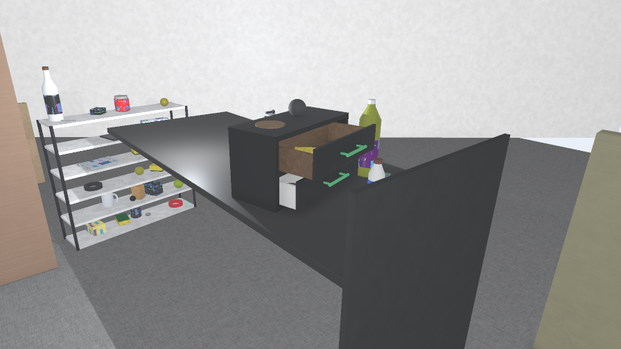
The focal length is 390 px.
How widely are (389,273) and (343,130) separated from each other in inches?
26.38

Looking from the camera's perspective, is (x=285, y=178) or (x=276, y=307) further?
(x=276, y=307)

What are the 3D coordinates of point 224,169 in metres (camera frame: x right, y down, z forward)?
(-0.363, -0.019, 1.635)

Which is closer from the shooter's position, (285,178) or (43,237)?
(285,178)

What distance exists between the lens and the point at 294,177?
1.516 metres

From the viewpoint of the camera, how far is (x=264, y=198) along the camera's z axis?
4.218ft

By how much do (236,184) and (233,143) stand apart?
146 millimetres

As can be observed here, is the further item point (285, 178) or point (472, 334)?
point (472, 334)

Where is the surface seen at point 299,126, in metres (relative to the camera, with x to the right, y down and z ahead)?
(-0.039, -0.163, 1.318)

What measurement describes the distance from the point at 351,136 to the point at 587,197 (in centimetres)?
94.5

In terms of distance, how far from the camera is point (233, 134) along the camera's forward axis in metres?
1.282

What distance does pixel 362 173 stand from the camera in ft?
5.238

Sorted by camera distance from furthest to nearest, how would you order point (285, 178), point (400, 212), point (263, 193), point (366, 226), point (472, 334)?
point (472, 334) > point (285, 178) > point (263, 193) > point (400, 212) > point (366, 226)

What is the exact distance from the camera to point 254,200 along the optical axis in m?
1.315

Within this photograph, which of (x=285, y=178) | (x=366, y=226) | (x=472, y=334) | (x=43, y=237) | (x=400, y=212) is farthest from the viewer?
(x=43, y=237)

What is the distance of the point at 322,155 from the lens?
117.9 centimetres

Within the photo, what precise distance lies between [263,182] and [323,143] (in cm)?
37.3

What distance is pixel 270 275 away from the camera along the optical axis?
2218 millimetres

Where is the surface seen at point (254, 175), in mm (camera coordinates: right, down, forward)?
(-186, 3, 1282)

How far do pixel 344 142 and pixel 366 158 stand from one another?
0.311m

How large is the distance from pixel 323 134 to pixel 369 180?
0.351 meters

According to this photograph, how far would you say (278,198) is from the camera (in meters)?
1.270

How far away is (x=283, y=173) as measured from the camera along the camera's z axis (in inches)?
49.59
